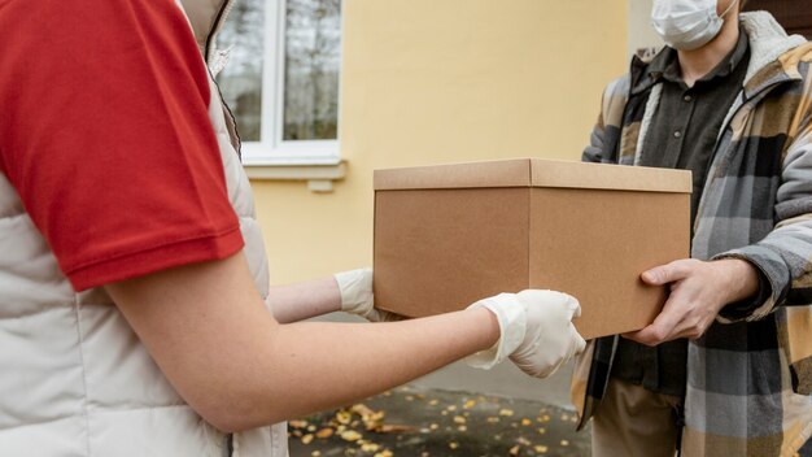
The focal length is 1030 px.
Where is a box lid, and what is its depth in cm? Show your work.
Position in the image: (535, 177)
Edge pixels: (376, 174), (690, 177)
Size in the image = √((690 - 376)² + (177 - 174)²) = 314 px
Real size ≈ 32.4 cm
Depth = focal length × real size / size in the image = 1030 × 32.4 / 314 = 106.3 cm
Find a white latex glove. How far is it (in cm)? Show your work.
Position in the image: (532, 331)
Edge pixels: (466, 358), (580, 313)
Size in the image = √((580 - 466)² + (358 - 313)²) = 123 px
Real size ≈ 12.0 cm
Depth = focal length × real size / size in the image = 1030 × 12.0 / 123 = 100.5 cm
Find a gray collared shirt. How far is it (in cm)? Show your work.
Position in the image: (682, 151)
Edge pixels: (646, 387), (740, 29)
Size in the image = √((740 - 646)² + (387 - 29)²) = 370 px
Real size ≈ 49.7 cm
Depth = focal length × real size / size in the image = 1030 × 49.7 / 370 = 138.4 cm
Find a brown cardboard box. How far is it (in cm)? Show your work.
Position in the image: (529, 236)
Edge pixels: (376, 236), (688, 236)
Size in the image = 688 - 376 = 312 px
Real size ≈ 32.6 cm
Depth = focal length × real size / size in the image = 1030 × 32.6 / 312 = 107.6 cm
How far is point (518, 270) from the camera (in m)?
1.018
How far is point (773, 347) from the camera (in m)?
1.265
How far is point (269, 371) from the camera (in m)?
0.791
